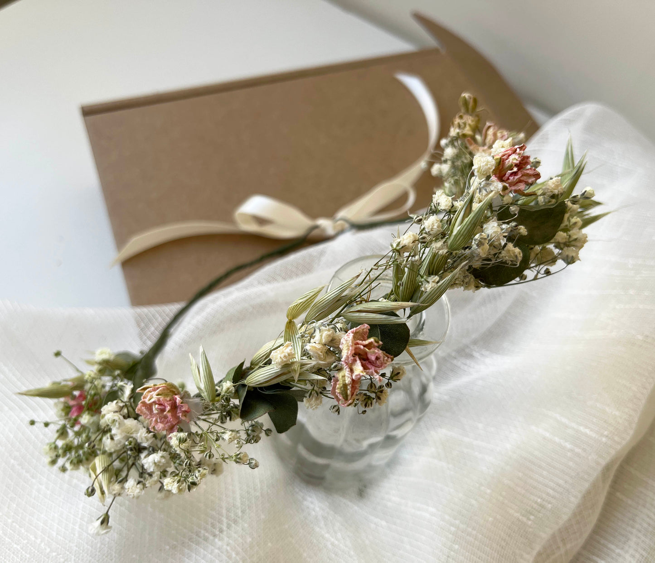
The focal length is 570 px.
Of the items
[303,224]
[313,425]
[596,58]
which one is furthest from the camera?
[596,58]

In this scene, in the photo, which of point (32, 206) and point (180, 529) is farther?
point (32, 206)

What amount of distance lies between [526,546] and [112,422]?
0.88 ft

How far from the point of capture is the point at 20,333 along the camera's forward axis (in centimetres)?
42

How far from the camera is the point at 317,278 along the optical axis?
1.52 feet

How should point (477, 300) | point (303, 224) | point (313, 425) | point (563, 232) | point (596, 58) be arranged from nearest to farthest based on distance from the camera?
point (563, 232), point (313, 425), point (477, 300), point (303, 224), point (596, 58)

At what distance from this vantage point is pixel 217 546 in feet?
1.15

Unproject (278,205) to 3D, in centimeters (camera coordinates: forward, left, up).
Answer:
(58, 5, 8)

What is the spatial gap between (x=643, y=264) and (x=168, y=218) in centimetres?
44

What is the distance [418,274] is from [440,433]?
0.18 m

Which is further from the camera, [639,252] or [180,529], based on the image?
[639,252]

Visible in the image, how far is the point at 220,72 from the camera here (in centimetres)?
77

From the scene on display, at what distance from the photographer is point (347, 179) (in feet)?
2.10

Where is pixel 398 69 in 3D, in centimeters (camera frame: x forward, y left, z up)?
(72, -9, 27)

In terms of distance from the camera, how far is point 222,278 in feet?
1.64

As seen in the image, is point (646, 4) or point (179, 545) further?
point (646, 4)

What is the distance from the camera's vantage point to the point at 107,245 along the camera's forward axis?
62 cm

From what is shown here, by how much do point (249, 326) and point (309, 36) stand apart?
0.55 meters

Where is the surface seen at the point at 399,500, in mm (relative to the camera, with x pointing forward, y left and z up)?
(399, -51, -154)

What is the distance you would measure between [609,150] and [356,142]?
0.88 ft

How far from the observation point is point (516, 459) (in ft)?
1.25

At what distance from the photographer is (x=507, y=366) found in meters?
0.44

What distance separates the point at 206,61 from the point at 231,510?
2.03ft
